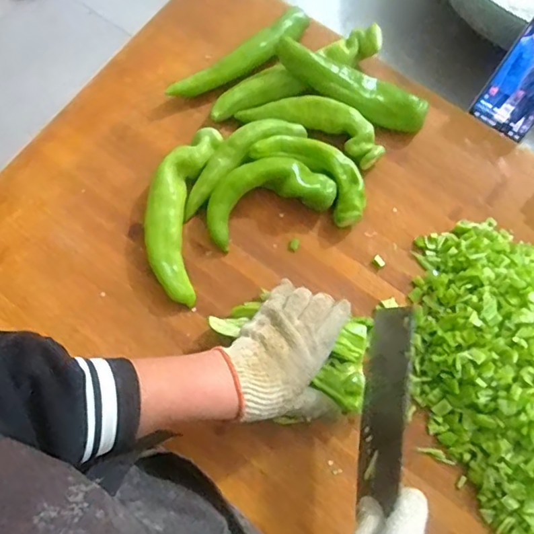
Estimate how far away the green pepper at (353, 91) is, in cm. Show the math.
Edge pixels: (277, 51), (423, 124)
Physical size ≈ 19.4 cm
Apparent size = √((423 − 277)² + (124 − 51)²) = 163 px
Focal length ≈ 510 px
Depth = focal length × physical size ÷ apparent size = 510 × 19.4 ÷ 163 = 60.7 cm
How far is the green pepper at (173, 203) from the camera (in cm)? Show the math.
Edge pixels: (205, 127), (175, 302)
Physical size ≈ 19.6 cm
Apparent size = √((205 − 175)² + (302 − 127)²) = 178 px
Depth = focal length × physical size ÷ apparent size = 510 × 19.6 ÷ 178 = 56.2 cm
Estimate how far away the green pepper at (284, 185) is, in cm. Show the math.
Edge pixels: (208, 232), (333, 180)
Physical size ≈ 15.0 cm
Apparent size = √((333 − 208)² + (232 − 180)²) = 135 px
Depth = focal length × physical size ÷ apparent size = 510 × 15.0 ÷ 135 = 56.7 cm
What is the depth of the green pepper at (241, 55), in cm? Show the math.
Edge pixels: (177, 96), (305, 13)
Physical size ≈ 18.6 cm
Apparent size = √((305 − 177)² + (96 − 13)²) = 153 px
Depth = focal length × physical size ÷ apparent size = 510 × 18.6 ÷ 153 = 62.0 cm
